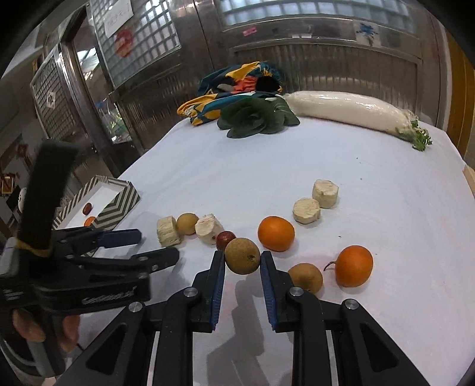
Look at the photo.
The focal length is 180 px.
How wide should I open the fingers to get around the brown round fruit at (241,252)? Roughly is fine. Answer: 2 cm.
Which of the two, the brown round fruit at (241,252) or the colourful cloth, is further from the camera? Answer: The colourful cloth.
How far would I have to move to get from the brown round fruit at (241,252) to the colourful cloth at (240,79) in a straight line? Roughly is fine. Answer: 55 cm.
